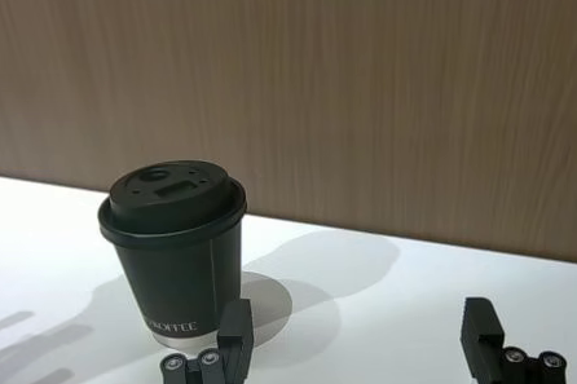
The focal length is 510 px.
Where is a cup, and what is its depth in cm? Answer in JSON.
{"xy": [170, 215], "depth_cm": 28.4}
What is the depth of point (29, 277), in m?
0.41
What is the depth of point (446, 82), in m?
0.38
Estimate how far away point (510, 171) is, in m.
0.40
